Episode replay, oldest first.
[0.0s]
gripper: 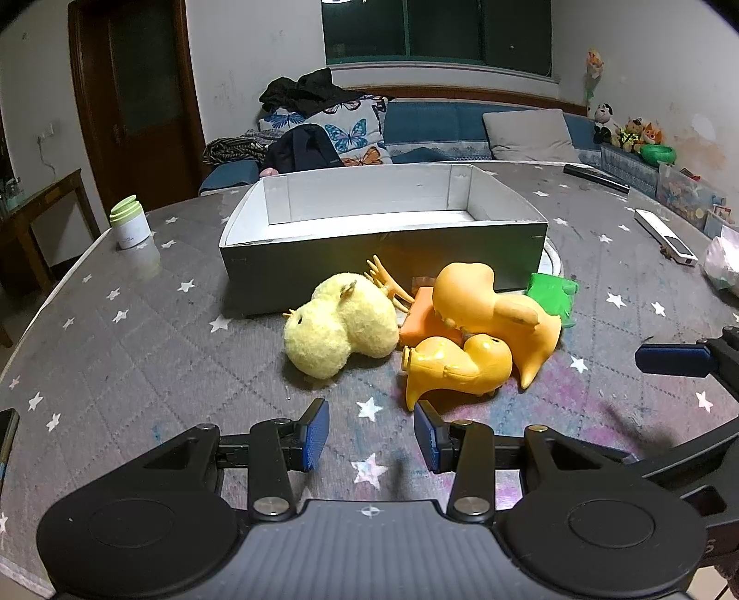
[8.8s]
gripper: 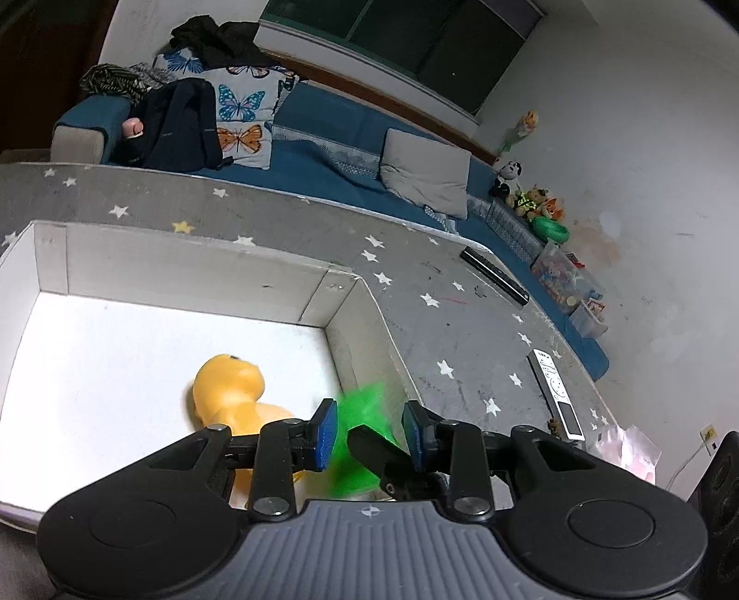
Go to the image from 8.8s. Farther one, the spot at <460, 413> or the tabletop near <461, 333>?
The tabletop near <461, 333>.
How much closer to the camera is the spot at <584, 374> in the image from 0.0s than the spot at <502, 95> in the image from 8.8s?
2107mm.
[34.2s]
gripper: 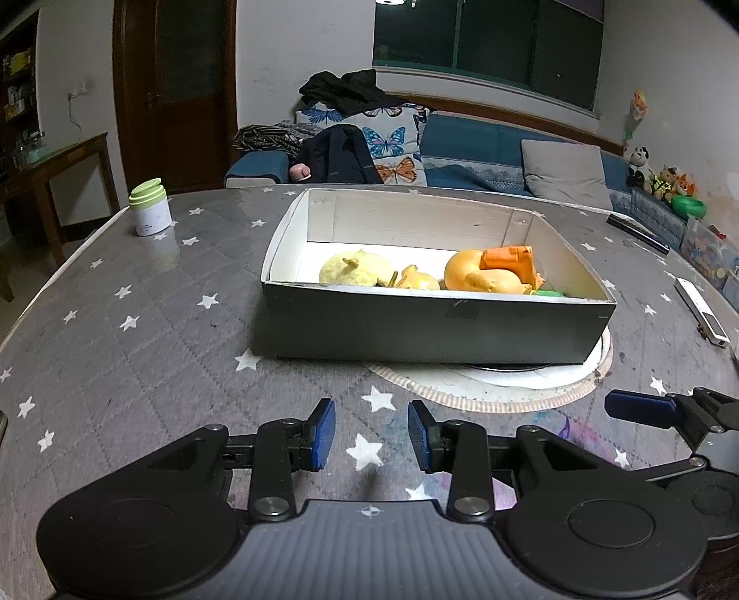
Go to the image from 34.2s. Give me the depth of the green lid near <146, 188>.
Around 395mm.
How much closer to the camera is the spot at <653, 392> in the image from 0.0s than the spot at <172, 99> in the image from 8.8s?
553mm.
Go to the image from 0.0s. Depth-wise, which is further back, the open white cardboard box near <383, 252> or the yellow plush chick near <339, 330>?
The open white cardboard box.
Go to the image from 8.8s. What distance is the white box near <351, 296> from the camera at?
Around 294mm.
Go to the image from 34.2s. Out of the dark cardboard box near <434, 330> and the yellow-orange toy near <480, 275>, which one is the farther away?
The yellow-orange toy.
